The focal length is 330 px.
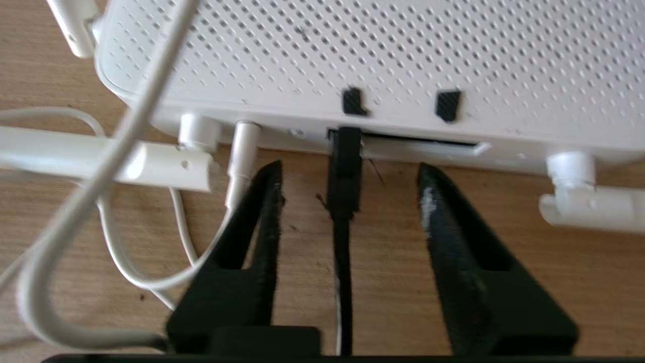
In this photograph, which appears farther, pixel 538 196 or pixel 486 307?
pixel 538 196

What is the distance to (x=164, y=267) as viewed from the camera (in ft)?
0.401

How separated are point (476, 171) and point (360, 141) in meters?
0.060

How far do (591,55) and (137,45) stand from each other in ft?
0.481

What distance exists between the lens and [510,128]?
0.101 m

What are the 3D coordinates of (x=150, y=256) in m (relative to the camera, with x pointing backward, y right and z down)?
(-0.123, -0.066, 0.027)

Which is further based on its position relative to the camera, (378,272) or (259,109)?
(378,272)

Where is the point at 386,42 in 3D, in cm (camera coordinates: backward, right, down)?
(-10.5, 2.0, -4.6)

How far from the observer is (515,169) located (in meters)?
0.131

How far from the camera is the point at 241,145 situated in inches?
4.25

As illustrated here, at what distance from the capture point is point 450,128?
102 mm

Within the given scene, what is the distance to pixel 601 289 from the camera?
124 millimetres

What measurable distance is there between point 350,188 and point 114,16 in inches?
3.78

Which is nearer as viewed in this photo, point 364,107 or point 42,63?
point 364,107

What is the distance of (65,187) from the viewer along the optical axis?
128mm

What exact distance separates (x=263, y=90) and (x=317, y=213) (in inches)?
2.01

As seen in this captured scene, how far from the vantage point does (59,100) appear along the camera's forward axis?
0.452 ft
